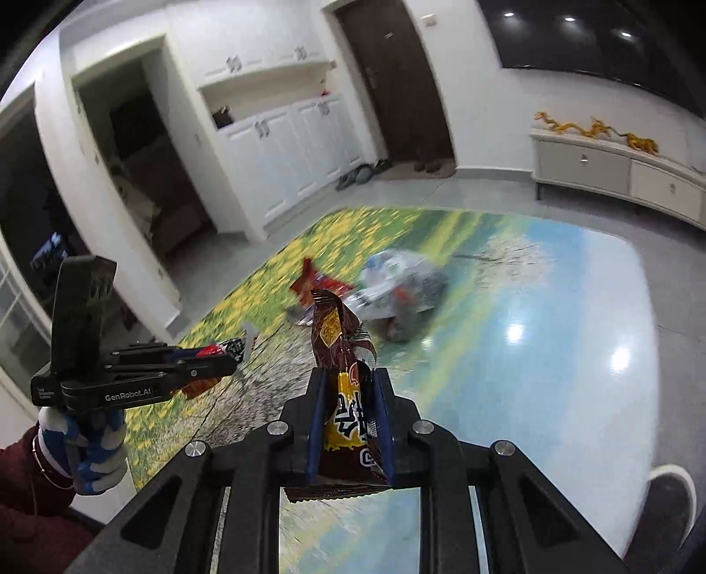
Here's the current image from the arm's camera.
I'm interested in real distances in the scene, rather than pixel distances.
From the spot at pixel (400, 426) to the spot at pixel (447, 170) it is 7.8 feet.
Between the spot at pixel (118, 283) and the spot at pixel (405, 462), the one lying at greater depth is the spot at pixel (118, 283).
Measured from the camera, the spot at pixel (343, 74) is 6.4 feet away.
